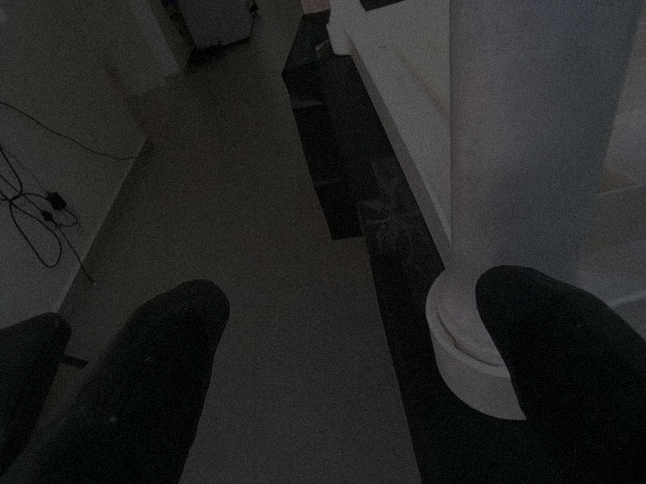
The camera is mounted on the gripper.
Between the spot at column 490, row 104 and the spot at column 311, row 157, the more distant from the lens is the spot at column 311, row 157.
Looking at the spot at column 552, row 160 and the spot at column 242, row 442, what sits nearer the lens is the spot at column 552, row 160.
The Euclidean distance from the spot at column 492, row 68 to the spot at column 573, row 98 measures 0.022m.
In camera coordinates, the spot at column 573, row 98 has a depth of 0.103m.
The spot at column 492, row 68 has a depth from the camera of 0.107m.
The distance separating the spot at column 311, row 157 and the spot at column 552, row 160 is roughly 0.755m.
